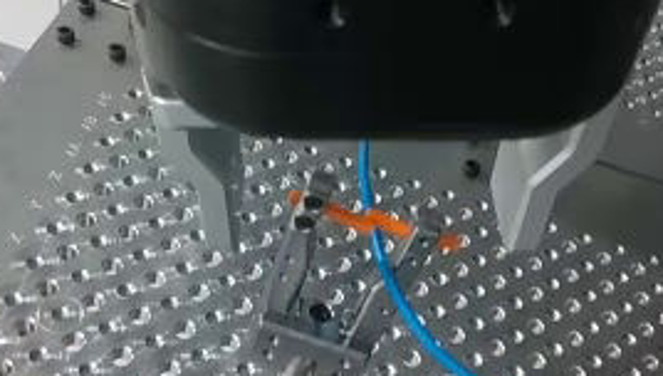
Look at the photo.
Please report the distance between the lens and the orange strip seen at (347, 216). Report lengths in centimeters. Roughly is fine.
16 centimeters
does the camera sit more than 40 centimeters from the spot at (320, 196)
no
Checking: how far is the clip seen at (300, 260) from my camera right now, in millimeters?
173 millimeters
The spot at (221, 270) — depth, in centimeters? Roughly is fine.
34 centimeters
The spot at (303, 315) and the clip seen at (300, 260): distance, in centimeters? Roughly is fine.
2 centimeters
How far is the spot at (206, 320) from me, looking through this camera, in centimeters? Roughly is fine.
33 centimeters
